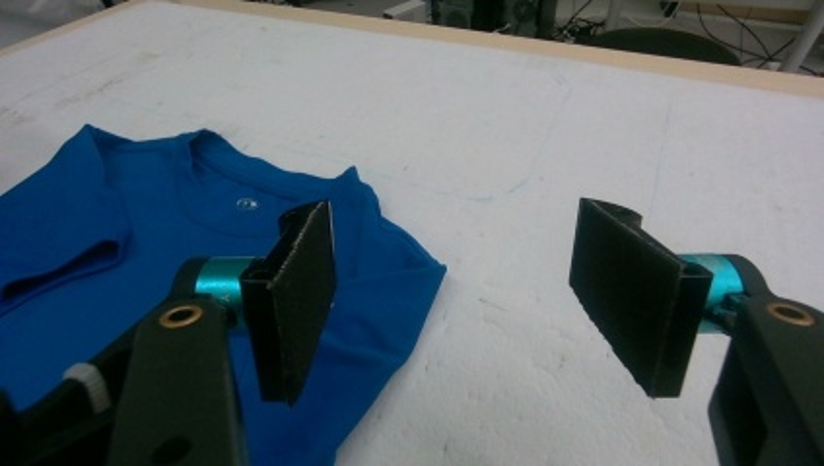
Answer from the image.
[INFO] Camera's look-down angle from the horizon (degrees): 47 deg
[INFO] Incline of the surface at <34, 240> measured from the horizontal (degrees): 3 deg
